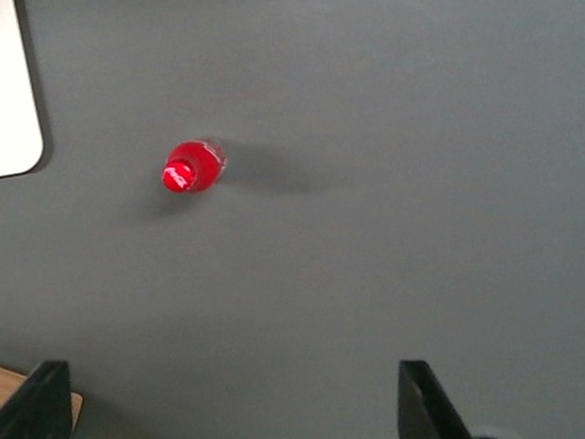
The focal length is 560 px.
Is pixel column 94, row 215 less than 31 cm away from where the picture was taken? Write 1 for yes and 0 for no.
0
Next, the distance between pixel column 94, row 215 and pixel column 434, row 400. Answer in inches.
That's roughly 24.0 in.
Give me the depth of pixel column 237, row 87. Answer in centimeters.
About 64.2 cm.
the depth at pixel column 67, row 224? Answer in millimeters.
The depth is 666 mm.
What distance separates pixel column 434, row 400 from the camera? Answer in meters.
Maybe 0.120 m.
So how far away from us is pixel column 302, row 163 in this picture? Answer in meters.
Roughly 0.661 m from the viewpoint.
